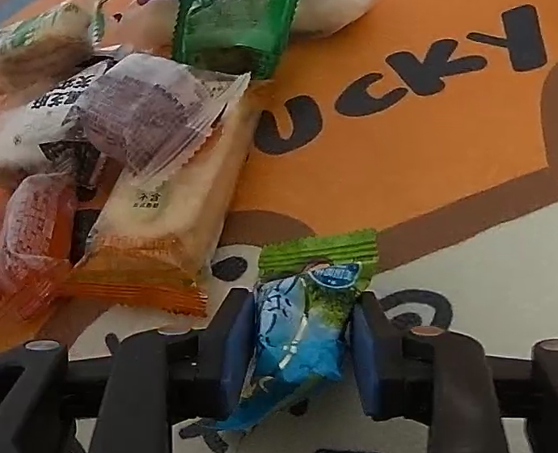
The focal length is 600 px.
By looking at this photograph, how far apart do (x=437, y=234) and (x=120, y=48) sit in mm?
165

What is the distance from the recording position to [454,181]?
7.83 inches

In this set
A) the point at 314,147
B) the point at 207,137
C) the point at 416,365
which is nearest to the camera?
the point at 416,365

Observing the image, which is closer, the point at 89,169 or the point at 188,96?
the point at 188,96

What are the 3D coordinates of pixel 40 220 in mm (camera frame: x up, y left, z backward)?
(1, 85, -205)

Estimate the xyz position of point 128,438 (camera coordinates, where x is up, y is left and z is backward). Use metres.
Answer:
(-0.026, 0.018, -0.069)

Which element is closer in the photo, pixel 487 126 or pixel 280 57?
pixel 487 126

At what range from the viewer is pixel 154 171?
7.60 inches

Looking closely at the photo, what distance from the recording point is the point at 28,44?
250mm

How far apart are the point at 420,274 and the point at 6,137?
17.7cm

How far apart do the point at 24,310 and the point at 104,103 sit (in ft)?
0.252

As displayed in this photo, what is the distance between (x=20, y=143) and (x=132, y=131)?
7.0 cm

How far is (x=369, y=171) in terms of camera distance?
211mm

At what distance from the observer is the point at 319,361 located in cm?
12.3

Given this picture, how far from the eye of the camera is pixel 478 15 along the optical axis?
0.254 m

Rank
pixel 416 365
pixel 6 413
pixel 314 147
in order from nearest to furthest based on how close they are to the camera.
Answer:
1. pixel 6 413
2. pixel 416 365
3. pixel 314 147

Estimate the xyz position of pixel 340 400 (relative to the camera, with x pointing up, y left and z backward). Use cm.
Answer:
(-4.8, -1.7, -16.1)

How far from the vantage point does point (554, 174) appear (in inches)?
7.46

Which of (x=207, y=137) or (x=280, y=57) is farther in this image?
(x=280, y=57)

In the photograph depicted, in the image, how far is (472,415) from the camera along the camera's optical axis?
0.073m

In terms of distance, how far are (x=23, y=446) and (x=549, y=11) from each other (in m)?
0.266

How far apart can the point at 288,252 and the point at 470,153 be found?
0.300ft

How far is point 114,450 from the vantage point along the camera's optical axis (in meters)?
0.066
